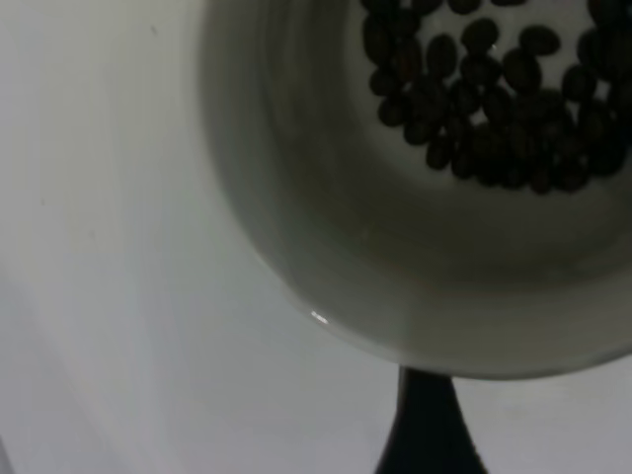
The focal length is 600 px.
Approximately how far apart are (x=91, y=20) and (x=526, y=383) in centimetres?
20.2

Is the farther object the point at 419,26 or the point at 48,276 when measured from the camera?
the point at 48,276

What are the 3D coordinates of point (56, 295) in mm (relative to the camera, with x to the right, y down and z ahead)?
(-131, 25, 301)

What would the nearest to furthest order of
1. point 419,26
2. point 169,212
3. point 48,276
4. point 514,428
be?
point 419,26 → point 514,428 → point 169,212 → point 48,276

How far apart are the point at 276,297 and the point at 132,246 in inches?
2.76

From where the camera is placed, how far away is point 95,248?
0.274 metres

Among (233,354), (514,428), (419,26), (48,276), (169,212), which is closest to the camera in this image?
(419,26)

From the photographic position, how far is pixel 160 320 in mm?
280

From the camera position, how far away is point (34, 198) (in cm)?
27.3

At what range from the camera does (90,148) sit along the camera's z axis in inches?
9.71

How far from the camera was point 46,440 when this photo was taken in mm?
373

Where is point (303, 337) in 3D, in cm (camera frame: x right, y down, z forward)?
(-0.8, 3.8, 24.6)

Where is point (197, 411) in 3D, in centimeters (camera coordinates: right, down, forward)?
(-6.1, 8.2, 29.8)

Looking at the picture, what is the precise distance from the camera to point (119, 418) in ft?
1.085

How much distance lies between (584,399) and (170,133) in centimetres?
17.5

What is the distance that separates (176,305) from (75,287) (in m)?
0.058

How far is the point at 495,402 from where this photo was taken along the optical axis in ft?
0.735

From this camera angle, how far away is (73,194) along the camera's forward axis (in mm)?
263

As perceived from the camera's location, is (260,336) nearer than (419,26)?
No

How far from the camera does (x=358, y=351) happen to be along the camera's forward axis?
0.240 metres

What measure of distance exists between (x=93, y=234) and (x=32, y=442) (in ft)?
0.615

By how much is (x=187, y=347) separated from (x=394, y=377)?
7.54 inches

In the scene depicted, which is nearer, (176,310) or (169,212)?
(169,212)
